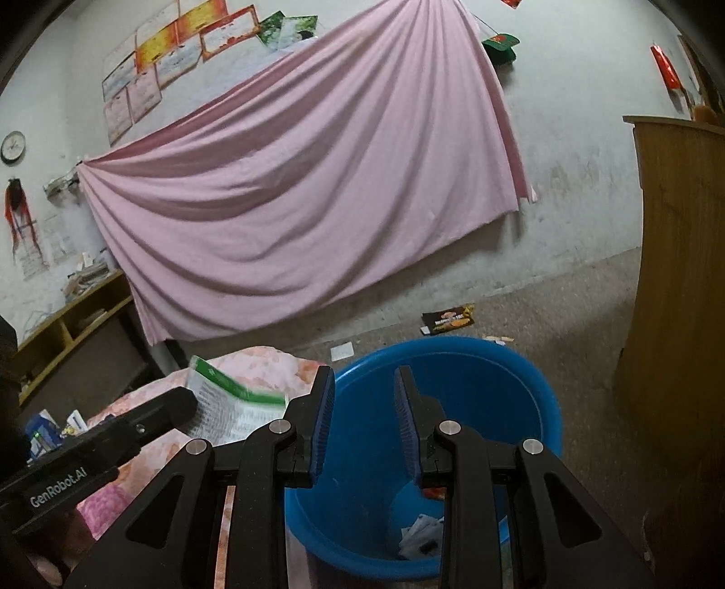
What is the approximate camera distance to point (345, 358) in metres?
1.089

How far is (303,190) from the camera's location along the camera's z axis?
0.909 meters

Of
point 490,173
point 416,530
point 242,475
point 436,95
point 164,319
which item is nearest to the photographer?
point 242,475

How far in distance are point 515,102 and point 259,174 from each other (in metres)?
1.036

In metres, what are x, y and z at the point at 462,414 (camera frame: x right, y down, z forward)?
(0.126, 0.138, 0.304)

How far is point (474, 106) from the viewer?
0.736 metres

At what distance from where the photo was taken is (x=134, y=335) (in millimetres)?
1196

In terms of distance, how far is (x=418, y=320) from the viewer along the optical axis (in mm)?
1169

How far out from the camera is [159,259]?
0.934 m

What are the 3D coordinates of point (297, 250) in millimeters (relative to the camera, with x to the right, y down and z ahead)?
(-224, -186, 978)

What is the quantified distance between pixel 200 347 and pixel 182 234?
59.7 cm

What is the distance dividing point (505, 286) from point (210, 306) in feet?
4.124

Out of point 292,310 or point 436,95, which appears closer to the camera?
point 436,95

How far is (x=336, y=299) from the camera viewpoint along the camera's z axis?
1044mm

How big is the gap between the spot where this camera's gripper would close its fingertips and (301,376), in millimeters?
245

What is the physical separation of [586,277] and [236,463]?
1449 mm

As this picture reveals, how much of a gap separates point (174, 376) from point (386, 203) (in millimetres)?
805

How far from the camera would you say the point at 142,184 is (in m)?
0.832

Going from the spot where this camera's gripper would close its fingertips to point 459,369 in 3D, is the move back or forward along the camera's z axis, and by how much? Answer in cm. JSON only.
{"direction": "forward", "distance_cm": 16.5}

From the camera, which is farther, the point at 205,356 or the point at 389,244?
the point at 205,356

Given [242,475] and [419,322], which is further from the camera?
[419,322]

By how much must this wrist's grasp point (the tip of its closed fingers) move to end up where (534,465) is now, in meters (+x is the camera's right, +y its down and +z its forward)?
(0.046, 0.007, -0.075)

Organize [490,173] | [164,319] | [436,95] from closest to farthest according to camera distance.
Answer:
[436,95] → [490,173] → [164,319]

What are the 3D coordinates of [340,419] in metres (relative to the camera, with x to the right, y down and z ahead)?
(-0.022, 0.138, 0.306)

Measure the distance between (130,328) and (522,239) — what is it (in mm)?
2034

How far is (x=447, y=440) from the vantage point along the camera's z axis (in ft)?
0.219

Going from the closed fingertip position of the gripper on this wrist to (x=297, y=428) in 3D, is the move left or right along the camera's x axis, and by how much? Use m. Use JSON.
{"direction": "left", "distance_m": 0.022}
